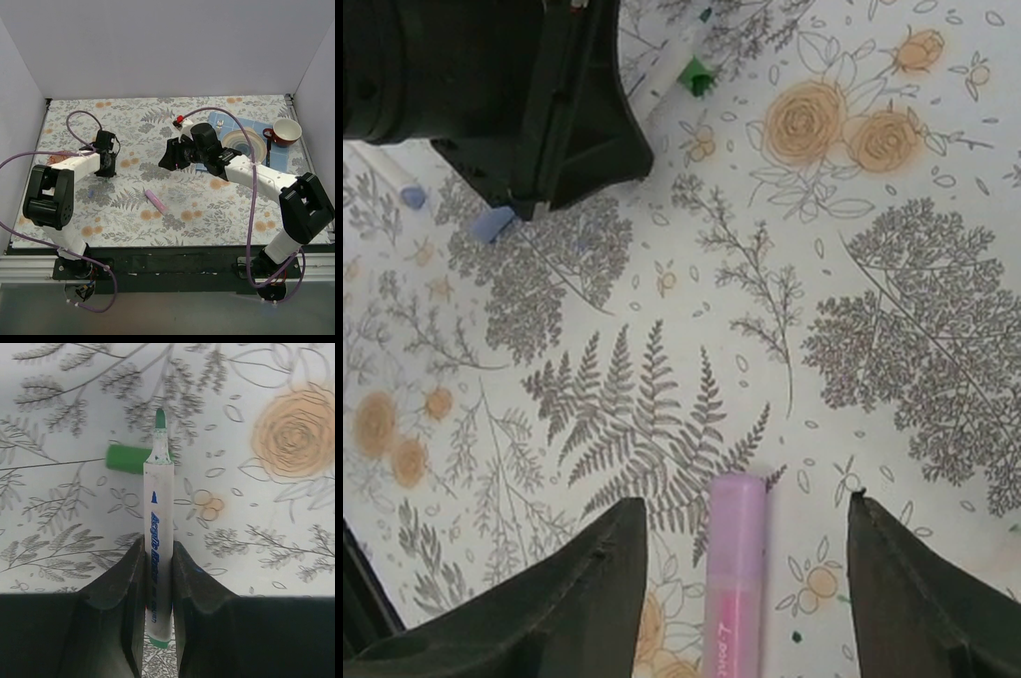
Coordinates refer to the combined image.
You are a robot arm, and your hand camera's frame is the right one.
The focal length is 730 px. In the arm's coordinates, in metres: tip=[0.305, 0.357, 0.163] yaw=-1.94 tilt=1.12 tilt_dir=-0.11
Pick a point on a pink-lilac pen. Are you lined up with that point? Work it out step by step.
Pink-lilac pen: at (734, 620)
Where the gripper would land if lowered straight down: (930, 534)
Gap right in the picture ≈ -0.075 m
Gap up in the picture ≈ -0.034 m
Picture right, in the arm's axes = (cos(yaw), sin(yaw)) = (cos(-1.94), sin(-1.94)) = (-0.361, -0.933)
Picture up, in the arm's axes = (-sin(yaw), cos(yaw)) = (0.933, -0.361)
Move = gap right · picture right + gap up · picture up = -0.075 · (-0.361, -0.933) + (-0.034) · (0.933, -0.361) = (-0.005, 0.082) m
Goal = tip + move = (0.305, 0.357) + (-0.005, 0.082) = (0.300, 0.439) m
Length of the move = √((-0.005)² + 0.082²) = 0.082 m
Lined up (within 0.02 m)? 0.082 ≥ 0.02, so no
